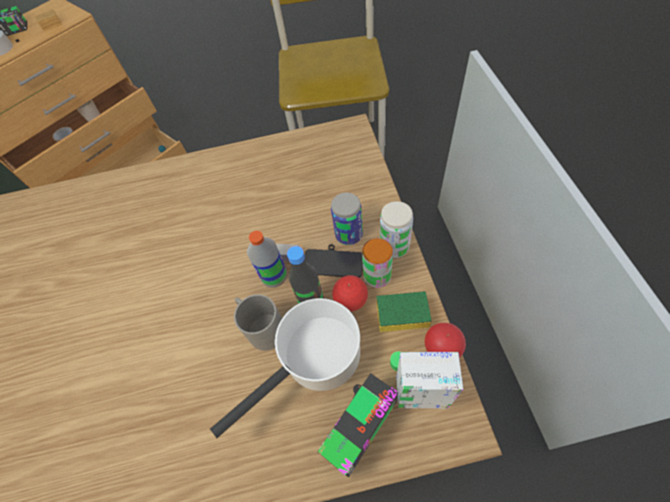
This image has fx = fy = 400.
The distance from the camera to the jar at (397, 227) is 34 inches.
From the lens, the mug at (257, 320) is about 36 inches away.
The camera is separated from the spot at pixel (533, 98) by 84 inches.
The mug at (257, 320) and the jar at (397, 227) are 15 inches apart.
In this image, the depth of the spot at pixel (454, 392) is roughly 26 inches.
Of the pair the spot at pixel (102, 160) and the spot at pixel (157, 230), the one farther out is the spot at pixel (102, 160).
